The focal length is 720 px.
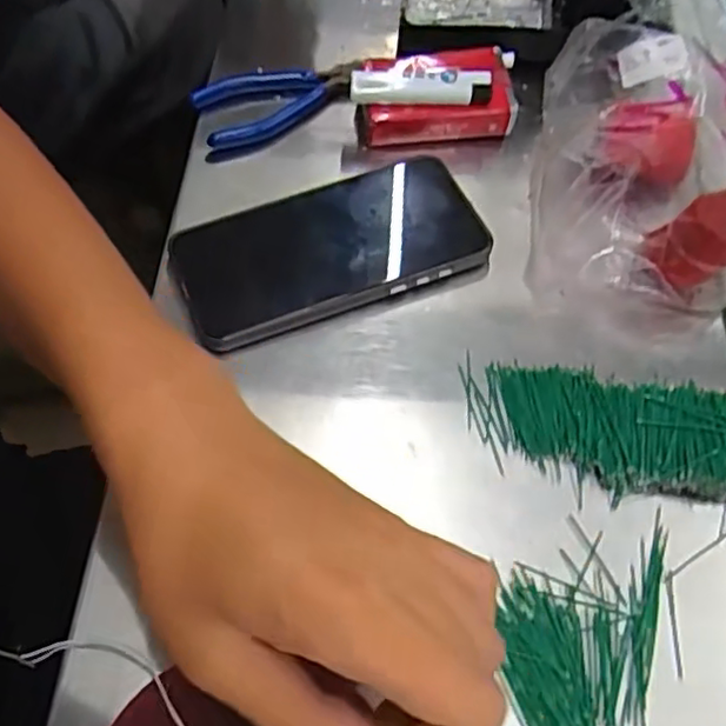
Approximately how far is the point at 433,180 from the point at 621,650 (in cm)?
26.3

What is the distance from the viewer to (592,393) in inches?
14.32

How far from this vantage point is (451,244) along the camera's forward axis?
0.401 m

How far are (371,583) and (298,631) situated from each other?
0.024 meters

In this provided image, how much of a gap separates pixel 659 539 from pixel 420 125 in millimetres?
263

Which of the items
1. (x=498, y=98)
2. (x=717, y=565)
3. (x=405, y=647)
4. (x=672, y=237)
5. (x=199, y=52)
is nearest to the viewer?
(x=405, y=647)

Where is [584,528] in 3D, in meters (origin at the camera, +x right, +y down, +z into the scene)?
(0.097, 0.075, 0.333)

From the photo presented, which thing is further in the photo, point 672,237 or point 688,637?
point 672,237

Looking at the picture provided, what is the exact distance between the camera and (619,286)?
1.320ft

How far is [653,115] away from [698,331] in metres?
0.117

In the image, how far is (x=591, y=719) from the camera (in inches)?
11.46

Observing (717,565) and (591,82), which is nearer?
(717,565)

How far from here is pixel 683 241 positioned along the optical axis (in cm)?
38.3

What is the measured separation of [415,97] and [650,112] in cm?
12.9

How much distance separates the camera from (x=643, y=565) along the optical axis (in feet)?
1.073

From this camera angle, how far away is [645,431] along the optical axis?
0.352m

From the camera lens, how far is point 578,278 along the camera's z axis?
0.401 meters

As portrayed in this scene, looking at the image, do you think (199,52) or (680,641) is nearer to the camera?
(680,641)

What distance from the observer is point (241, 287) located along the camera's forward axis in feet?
1.278

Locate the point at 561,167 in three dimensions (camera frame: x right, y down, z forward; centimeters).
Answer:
(9.7, -9.6, 38.2)

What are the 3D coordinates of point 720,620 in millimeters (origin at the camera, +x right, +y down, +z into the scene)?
(149, 110, 320)

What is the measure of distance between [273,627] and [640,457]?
21.5 centimetres

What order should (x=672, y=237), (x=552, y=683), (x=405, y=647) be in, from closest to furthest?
(x=405, y=647)
(x=552, y=683)
(x=672, y=237)
